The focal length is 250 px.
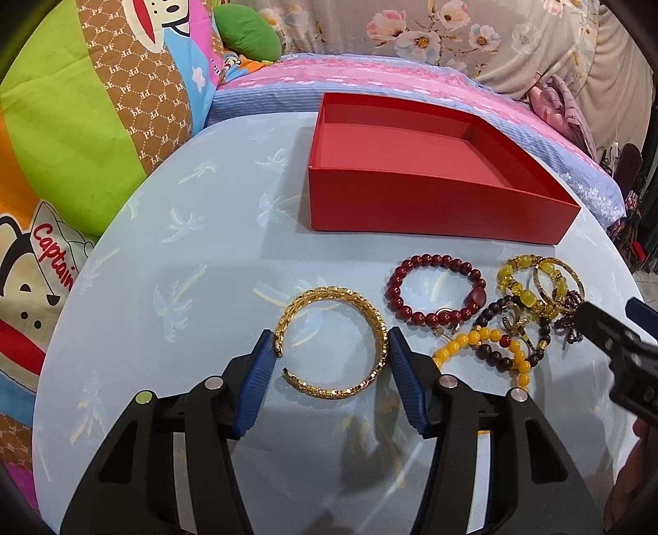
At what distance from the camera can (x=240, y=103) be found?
395 mm

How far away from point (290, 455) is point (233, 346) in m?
0.063

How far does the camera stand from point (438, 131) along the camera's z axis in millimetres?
319

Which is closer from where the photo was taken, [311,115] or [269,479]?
[269,479]

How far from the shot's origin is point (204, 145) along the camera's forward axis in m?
0.290

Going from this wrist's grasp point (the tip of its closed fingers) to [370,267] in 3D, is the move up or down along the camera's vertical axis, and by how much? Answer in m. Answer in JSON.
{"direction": "up", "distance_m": 0.035}

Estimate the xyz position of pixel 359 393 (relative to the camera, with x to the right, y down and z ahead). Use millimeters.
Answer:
(14, 60, 109)

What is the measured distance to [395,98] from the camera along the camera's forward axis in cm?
28.8

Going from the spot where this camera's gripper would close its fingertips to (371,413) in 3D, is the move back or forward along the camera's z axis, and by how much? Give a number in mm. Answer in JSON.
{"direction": "back", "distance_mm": 28}

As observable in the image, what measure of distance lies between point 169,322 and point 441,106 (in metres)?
0.405

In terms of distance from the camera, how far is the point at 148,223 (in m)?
0.183

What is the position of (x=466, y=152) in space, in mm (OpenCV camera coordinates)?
(191, -159, 289)

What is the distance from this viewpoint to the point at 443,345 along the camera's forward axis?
124 millimetres

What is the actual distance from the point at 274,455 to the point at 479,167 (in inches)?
13.67

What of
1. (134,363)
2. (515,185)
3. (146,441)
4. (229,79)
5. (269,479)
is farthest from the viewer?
(229,79)

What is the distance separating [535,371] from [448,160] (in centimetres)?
24.9

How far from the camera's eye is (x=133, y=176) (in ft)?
0.738

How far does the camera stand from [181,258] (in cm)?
15.8

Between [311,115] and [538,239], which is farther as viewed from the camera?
[311,115]

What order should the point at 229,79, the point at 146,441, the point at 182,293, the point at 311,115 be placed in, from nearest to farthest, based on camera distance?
the point at 146,441
the point at 182,293
the point at 311,115
the point at 229,79

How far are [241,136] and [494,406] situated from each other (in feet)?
1.228

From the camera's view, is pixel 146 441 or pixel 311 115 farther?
pixel 311 115

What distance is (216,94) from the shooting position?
38.7 cm

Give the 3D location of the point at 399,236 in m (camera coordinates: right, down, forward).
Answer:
(0.050, -0.022, 0.175)

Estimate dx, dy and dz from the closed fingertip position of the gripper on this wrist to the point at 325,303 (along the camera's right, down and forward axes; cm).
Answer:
(-0.2, -1.5, 1.0)

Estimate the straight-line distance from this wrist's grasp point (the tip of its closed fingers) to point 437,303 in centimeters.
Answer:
6.7

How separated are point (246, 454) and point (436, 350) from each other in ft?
0.357
